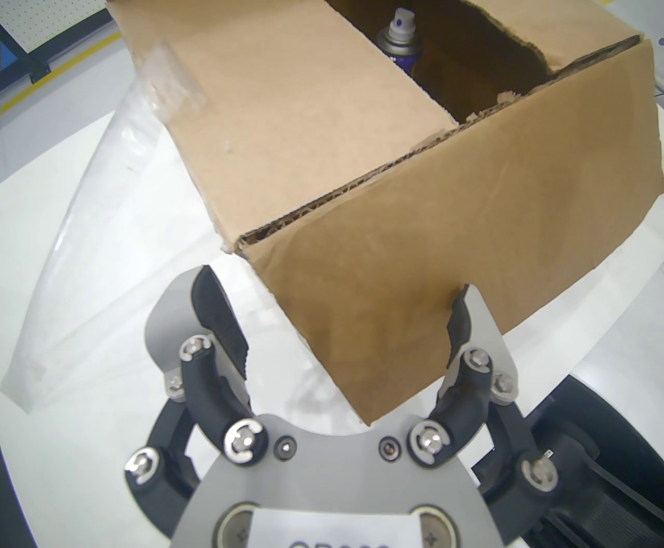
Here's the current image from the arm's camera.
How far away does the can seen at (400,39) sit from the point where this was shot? 20.1 cm
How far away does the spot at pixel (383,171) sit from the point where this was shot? 9.8 cm
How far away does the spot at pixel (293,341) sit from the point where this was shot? 23.6 cm
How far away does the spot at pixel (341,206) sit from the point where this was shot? 9.2 cm
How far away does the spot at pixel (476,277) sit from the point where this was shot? 12.5 cm
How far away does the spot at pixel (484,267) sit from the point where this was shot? 12.5 cm
